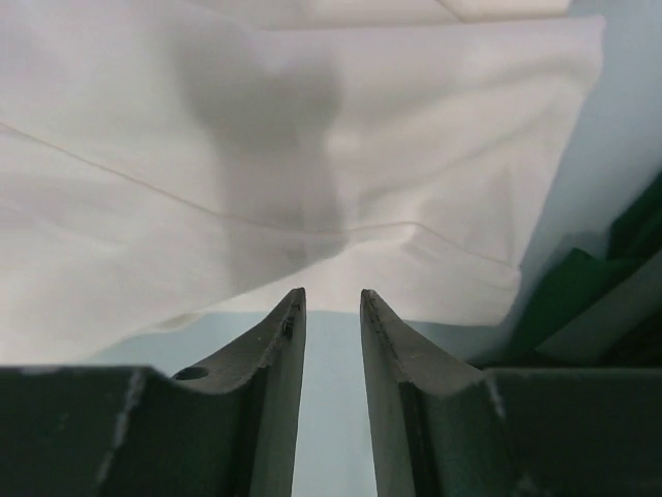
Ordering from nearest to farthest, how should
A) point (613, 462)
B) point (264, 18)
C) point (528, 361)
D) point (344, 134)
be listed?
point (613, 462) < point (264, 18) < point (344, 134) < point (528, 361)

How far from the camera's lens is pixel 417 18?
0.459 feet

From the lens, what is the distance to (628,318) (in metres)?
0.18

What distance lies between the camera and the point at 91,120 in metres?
0.14

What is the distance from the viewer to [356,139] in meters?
0.16

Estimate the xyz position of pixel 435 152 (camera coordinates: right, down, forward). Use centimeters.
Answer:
(3.9, -3.9, 15.8)

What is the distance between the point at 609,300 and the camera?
0.19 m

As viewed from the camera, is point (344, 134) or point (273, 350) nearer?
point (273, 350)

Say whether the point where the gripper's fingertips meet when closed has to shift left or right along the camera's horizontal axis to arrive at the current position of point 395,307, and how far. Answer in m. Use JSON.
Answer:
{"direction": "right", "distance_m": 0.031}

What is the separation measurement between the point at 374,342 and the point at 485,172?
10.4 cm

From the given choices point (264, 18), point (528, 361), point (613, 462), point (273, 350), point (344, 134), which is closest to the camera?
point (613, 462)

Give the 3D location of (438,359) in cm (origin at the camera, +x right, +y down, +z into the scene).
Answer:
(2.1, 2.2, 8.3)

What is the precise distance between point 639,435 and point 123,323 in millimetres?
186

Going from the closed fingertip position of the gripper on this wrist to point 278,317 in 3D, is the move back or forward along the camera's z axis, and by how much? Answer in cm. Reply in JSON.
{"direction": "back", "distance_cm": 3.7}

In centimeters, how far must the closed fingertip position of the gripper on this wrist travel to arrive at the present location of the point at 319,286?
3.9

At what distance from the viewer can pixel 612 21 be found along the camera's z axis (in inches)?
6.21

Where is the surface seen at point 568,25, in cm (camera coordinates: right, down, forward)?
(7.5, -7.3, 12.9)

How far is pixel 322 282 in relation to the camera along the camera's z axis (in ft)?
0.61

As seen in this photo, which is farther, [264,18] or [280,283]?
[280,283]

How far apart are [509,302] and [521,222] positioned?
44 mm

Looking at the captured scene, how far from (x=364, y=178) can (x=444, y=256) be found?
0.179 feet

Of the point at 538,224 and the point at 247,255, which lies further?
the point at 538,224

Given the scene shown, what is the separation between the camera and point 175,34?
131 millimetres

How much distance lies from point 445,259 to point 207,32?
0.435 ft

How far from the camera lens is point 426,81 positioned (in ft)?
0.46

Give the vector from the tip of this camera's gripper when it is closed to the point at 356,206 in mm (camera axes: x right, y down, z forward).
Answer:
(10, -36, 22)

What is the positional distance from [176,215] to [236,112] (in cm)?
4.6
